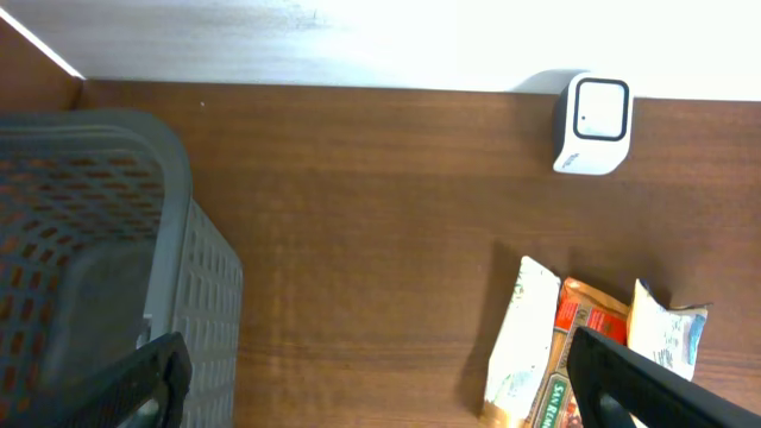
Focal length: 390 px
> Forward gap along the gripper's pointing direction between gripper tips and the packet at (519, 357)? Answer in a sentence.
The remaining forward travel before the fingers are even with the packet at (519, 357) is 27.5 cm.
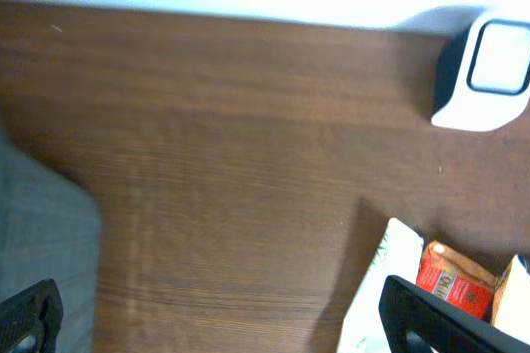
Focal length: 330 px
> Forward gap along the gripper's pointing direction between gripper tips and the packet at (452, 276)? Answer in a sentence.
The remaining forward travel before the fingers are even with the packet at (452, 276) is 23.5 cm.
